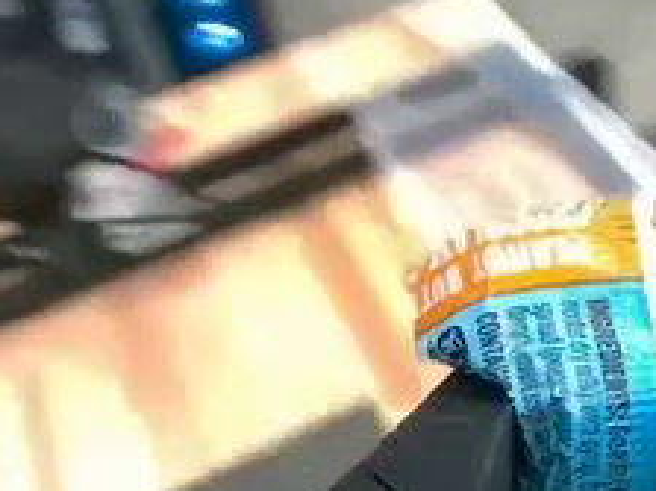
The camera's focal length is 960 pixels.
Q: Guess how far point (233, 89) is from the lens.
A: 84.4 cm.
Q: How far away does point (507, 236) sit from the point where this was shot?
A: 9.5 cm.
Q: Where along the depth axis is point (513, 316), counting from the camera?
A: 8.9 cm.
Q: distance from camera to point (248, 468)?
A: 59.9 cm.
